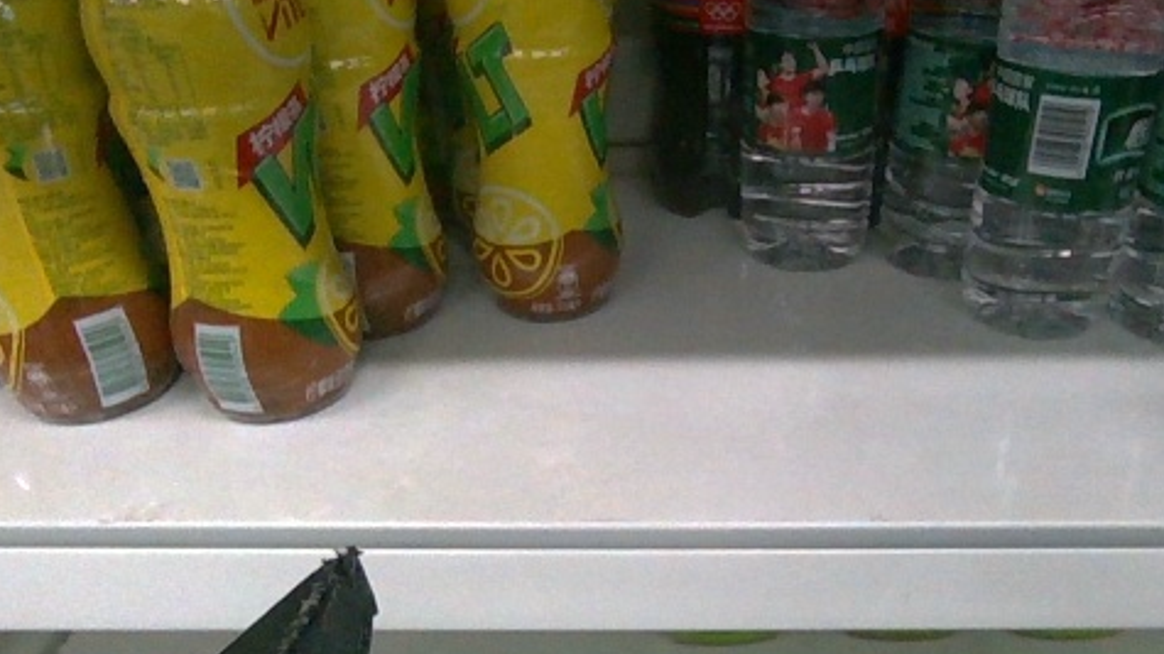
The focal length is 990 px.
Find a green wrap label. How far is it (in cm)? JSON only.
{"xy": [1069, 133], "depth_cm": 38.2}
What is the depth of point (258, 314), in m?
0.34
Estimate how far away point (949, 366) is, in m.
0.41
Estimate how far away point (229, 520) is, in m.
0.32
